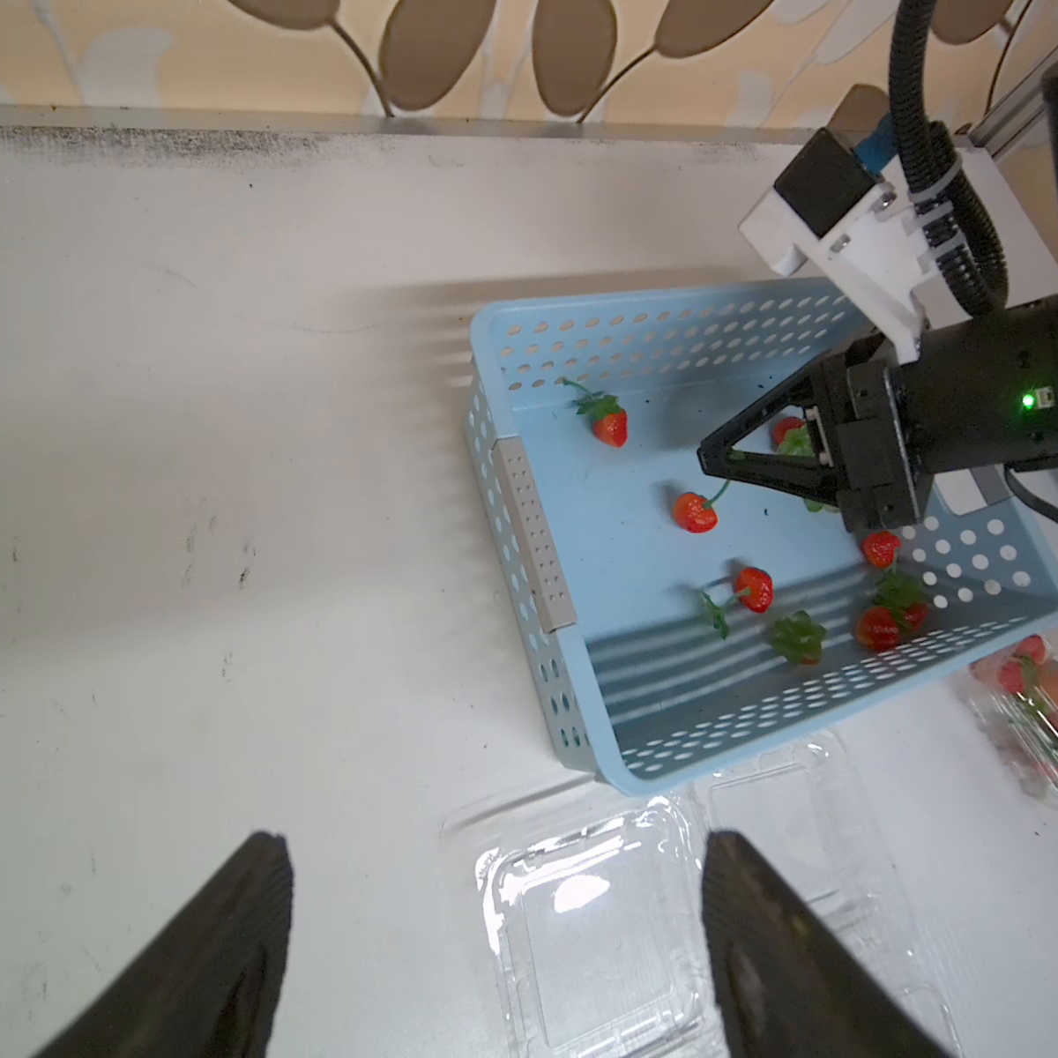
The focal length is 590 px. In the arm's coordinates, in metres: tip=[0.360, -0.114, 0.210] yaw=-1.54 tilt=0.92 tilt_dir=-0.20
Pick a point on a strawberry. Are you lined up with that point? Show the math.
Strawberry: pixel (696, 511)
Going straight down, the gripper lands at: (377, 825)
Offset right in the image ≈ 0.173 m
Offset up in the image ≈ 0.157 m
Image right, in the arm's axes = (cos(yaw), sin(yaw)) = (cos(-1.54), sin(-1.54)) = (0.031, -1.000)
Image up, in the arm's axes = (-sin(yaw), cos(yaw)) = (1.000, 0.031)
Move = offset right × image right + offset up × image up = 0.173 × (0.031, -1.000) + 0.157 × (1.000, 0.031) = (0.162, -0.168) m
New position = tip + move = (0.360, -0.114) + (0.162, -0.168) = (0.522, -0.282) m
Distance to move = √(0.162² + (-0.168)²) = 0.233 m
Lined up (within 0.02 m)? 0.233 ≥ 0.02, so no
